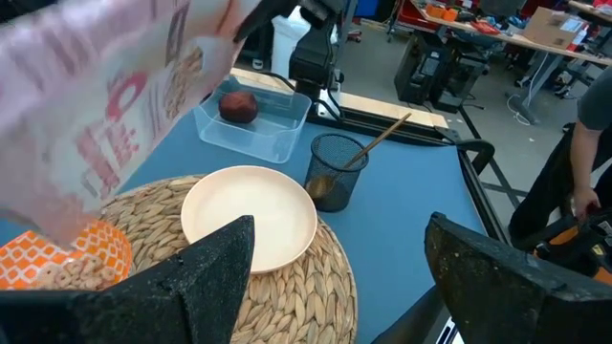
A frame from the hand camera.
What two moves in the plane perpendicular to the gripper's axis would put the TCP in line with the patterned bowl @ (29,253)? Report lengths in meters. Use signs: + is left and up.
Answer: [+0.292, -0.128]
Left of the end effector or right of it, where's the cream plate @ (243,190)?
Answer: left
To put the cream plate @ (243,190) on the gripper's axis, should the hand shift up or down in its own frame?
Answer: down
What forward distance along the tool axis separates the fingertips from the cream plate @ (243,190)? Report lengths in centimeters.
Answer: 33.9
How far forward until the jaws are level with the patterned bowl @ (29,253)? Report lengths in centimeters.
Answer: 16.4
